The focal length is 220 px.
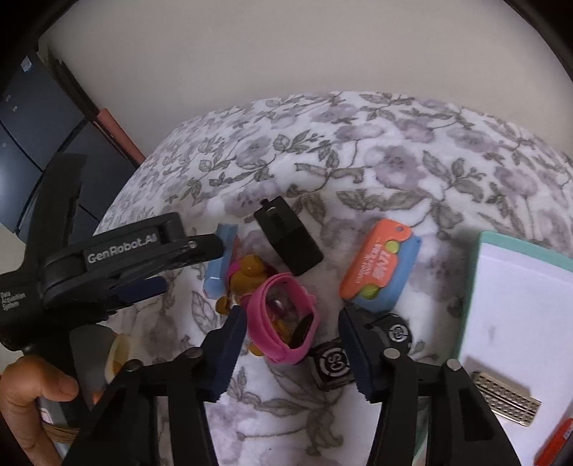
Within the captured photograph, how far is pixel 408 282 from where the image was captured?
5.73 inches

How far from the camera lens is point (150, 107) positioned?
0.644 m

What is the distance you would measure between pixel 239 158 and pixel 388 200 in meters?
0.232

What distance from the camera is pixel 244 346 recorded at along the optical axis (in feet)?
0.546

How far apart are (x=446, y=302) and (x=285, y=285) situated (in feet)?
0.400

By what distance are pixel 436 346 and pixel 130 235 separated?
0.190 meters

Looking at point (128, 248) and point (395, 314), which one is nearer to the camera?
point (128, 248)

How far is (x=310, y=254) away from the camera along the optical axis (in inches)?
6.61

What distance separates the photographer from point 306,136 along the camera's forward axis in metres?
0.273

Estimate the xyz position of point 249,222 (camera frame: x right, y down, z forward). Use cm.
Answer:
(-4.4, -3.2, 23.0)

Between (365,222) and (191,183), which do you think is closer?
(365,222)

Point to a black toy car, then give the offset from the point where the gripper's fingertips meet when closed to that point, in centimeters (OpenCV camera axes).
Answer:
(333,362), offset (2.4, 2.8, -1.4)

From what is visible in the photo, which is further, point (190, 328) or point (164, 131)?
point (164, 131)

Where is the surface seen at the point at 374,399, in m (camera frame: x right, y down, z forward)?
(0.030, 0.052, 0.061)

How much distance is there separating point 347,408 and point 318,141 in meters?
0.286

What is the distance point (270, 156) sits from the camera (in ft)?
0.911

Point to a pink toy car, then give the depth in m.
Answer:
[283,319], 0.153 m

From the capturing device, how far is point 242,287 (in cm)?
15.4

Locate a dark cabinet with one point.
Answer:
[32,143]

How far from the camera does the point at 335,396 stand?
0.126 metres
